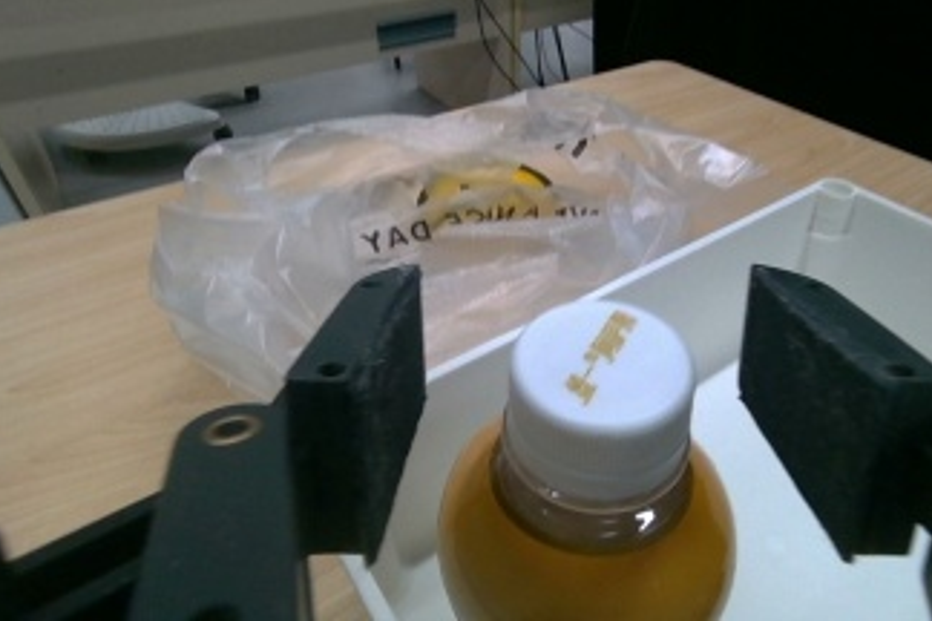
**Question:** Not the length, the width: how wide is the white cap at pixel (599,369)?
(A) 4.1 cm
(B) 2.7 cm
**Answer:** (B) 2.7 cm

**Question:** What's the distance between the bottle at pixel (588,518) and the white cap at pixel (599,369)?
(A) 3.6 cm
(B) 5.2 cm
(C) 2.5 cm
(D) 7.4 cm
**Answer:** (C) 2.5 cm

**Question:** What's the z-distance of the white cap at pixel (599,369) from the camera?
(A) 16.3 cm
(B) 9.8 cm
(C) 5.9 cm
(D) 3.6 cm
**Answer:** (B) 9.8 cm

